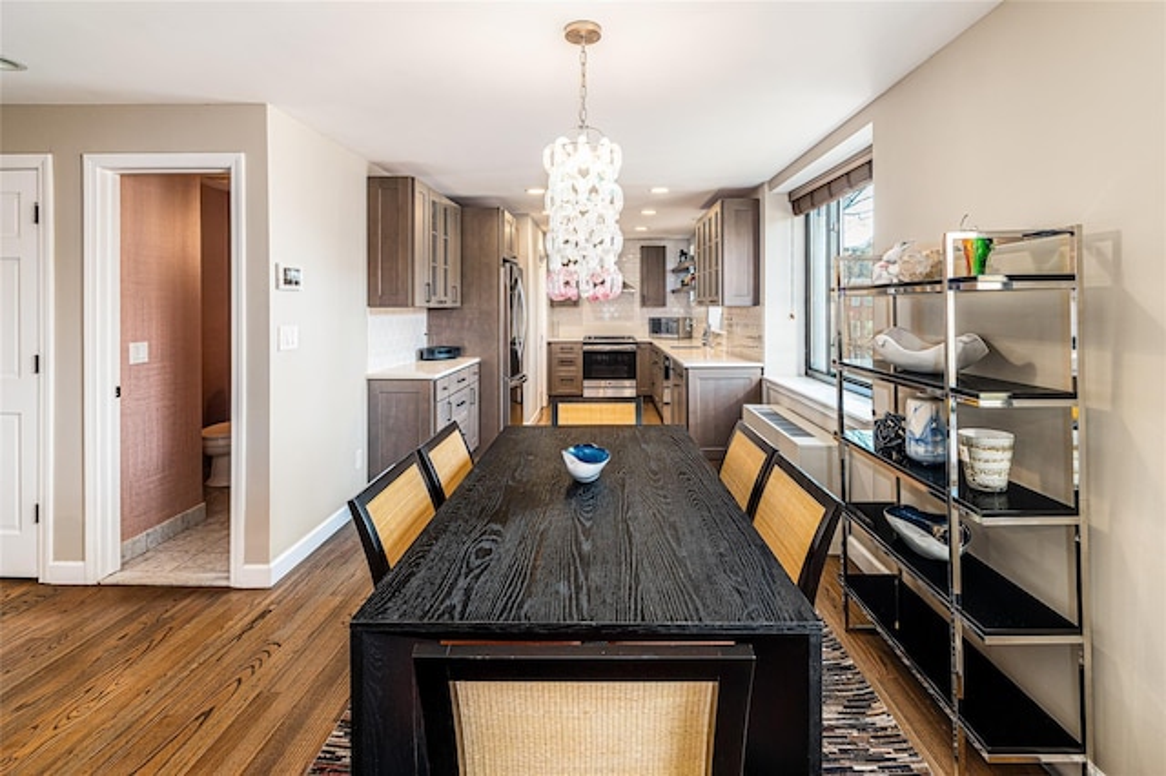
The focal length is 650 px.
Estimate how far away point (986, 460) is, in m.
1.882
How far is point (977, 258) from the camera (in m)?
1.899
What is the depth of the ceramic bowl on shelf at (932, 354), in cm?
221.4
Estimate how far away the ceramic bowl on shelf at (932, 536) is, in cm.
219.7
